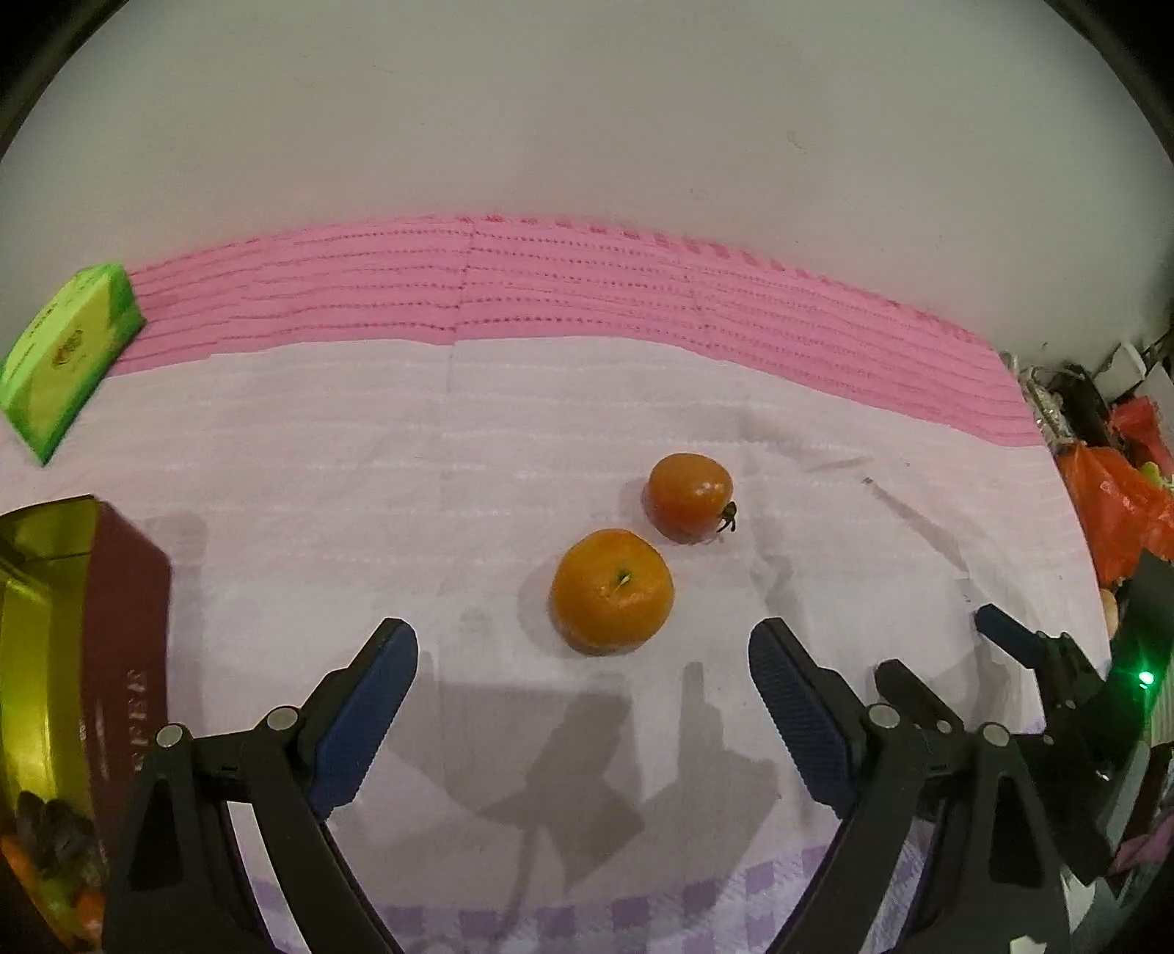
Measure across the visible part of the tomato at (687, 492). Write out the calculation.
Actual size ≈ 3.6 cm
Edges: (682, 453), (694, 542)
Apparent size = √((694 − 682)² + (542 − 453)²) = 90 px
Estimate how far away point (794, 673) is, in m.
0.084
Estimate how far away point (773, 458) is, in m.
0.205
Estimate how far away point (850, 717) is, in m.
0.067
